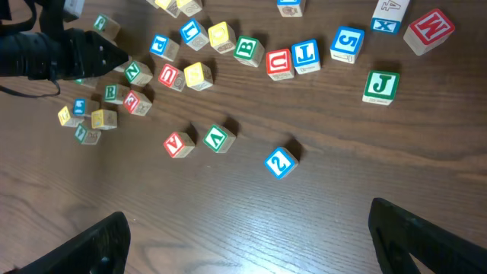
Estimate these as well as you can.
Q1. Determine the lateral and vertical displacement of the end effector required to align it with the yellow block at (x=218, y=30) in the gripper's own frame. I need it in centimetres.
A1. Left by 3.4 centimeters, up by 6.2 centimeters

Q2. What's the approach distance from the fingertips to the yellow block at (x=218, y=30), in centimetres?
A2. Approx. 31.3 centimeters

